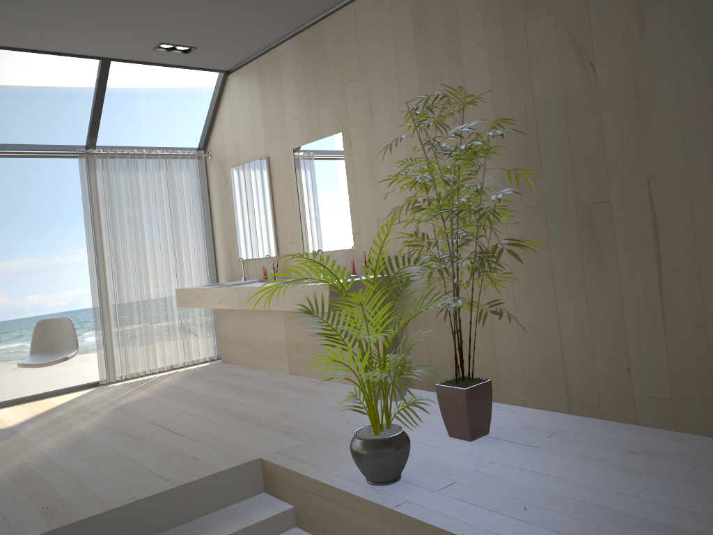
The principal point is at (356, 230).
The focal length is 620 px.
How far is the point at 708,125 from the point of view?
2641 mm

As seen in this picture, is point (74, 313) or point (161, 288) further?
point (74, 313)

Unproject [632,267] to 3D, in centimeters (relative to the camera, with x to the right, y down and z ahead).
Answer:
(132, 18, 294)

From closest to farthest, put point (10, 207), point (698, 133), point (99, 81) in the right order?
point (698, 133) < point (99, 81) < point (10, 207)

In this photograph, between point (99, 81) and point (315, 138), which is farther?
point (99, 81)

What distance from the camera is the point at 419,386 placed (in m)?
4.11

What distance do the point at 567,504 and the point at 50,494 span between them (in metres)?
2.30

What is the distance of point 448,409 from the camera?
305 cm

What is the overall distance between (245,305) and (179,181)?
181 centimetres

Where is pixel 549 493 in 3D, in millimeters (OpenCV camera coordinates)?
(727, 990, 2320)

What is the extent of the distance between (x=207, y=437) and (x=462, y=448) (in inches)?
58.9

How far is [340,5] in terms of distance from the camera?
4468 mm

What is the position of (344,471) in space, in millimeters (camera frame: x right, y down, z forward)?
(-55, 1083, 2775)

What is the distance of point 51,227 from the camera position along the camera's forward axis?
1454 centimetres

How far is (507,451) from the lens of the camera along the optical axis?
2810 mm

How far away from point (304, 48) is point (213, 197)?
2033 mm

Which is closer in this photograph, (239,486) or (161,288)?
(239,486)

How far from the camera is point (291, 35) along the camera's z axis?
4.97 m

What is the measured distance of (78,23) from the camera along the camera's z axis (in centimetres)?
432

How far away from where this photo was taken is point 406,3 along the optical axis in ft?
13.0

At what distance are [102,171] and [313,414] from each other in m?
3.13

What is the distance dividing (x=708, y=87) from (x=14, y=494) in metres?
3.65

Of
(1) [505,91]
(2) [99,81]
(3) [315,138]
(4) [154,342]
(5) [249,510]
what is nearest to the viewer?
(5) [249,510]
